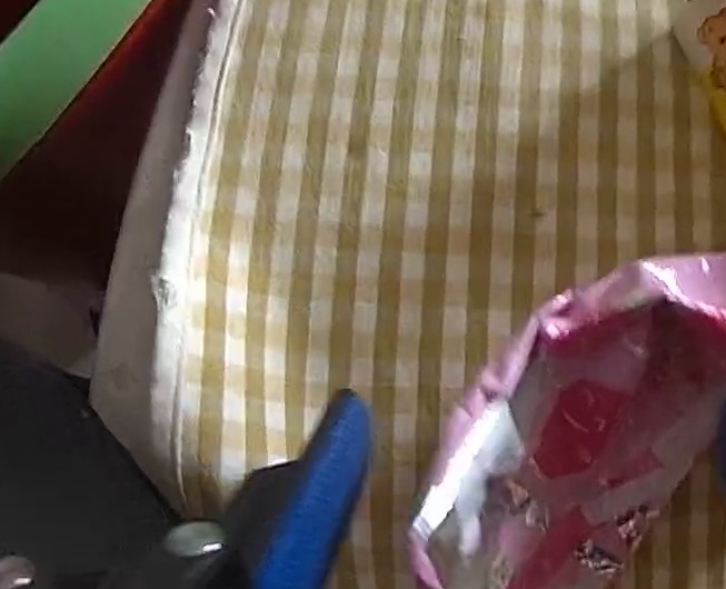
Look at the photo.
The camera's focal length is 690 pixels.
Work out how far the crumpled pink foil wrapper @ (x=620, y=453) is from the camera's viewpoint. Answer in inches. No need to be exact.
Around 5 in.
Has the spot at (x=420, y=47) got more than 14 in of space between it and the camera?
No.
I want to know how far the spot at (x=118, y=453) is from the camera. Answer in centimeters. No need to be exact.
Around 14 cm.
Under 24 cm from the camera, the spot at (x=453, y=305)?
Yes.
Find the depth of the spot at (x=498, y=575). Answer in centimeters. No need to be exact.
Around 12 cm.
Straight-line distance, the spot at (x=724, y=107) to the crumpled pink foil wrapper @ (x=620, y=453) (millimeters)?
Around 91 mm.
